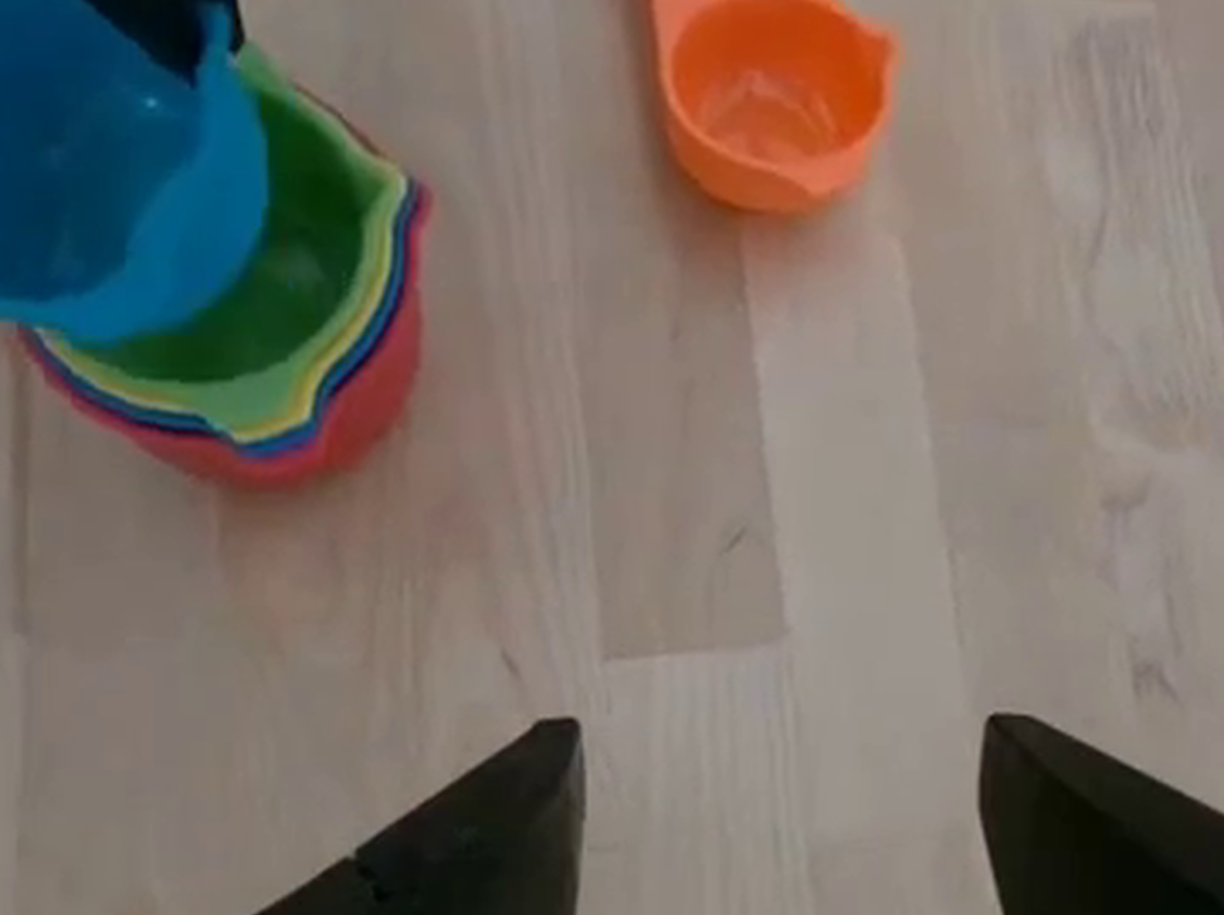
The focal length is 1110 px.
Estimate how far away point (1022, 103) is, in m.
0.329
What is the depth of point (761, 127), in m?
0.312
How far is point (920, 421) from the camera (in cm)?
30.5
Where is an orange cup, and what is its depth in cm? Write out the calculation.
Pixel: (778, 69)
Endpoints: (662, 84), (890, 84)
Apparent span = 890 − 662 = 228 px
True span ≈ 6.0 cm
Distance = focal length × true span ÷ apparent span = 1110 × 6.0 ÷ 228 = 29.2 cm
